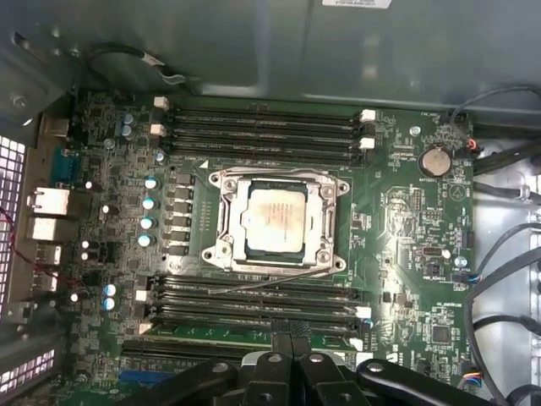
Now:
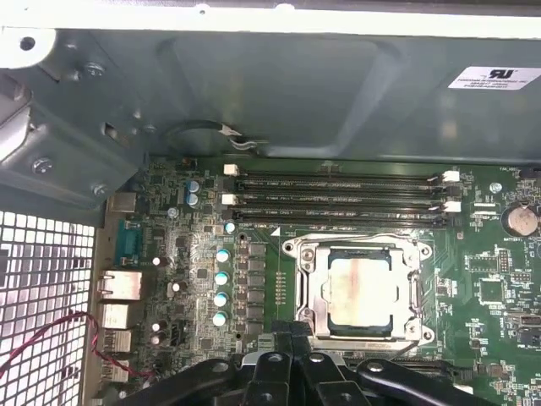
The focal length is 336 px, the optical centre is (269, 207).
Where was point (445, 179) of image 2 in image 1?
[362, 118]
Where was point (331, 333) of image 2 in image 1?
[248, 258]
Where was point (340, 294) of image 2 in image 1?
[257, 222]
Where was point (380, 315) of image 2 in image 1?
[294, 243]
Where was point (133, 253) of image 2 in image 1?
[70, 178]
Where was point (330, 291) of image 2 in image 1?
[249, 219]
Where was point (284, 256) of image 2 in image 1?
[210, 187]
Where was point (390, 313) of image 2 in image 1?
[303, 241]
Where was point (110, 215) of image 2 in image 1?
[44, 138]
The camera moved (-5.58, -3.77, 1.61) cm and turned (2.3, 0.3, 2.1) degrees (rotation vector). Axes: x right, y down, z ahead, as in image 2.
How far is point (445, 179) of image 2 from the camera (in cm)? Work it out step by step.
In image 1: (362, 118)
Lens distortion: small
Without the rotation = (362, 118) rotated by (-2.3, -0.3, -2.1) degrees = (356, 129)
Disparity in x = 356 - 445 = -89 px
Pixels from centre = 356 - 269 = 87 px
Depth = (focal length · move right - pixels from centre · move ahead) / disparity = (336 · (-5.58) - 87 · 1.61) / (-89) = (-1874.88 - 140.07) / (-89) = -2014.95 / (-89) = 22.6 cm
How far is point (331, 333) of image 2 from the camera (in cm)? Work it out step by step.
In image 1: (248, 258)
Lens distortion: small
Without the rotation = (248, 258) rotated by (-2.3, -0.3, -2.1) degrees = (248, 273)
Disparity in x = 248 - 331 = -83 px
Pixels from centre = 248 - 269 = -21 px
Depth = (focal length · move right - pixels from centre · move ahead) / disparity = (336 · (-5.58) - (-21) · 1.61) / (-83) = (-1874.88 - (-33.81)) / (-83) = -1841.07 / (-83) = 22.2 cm
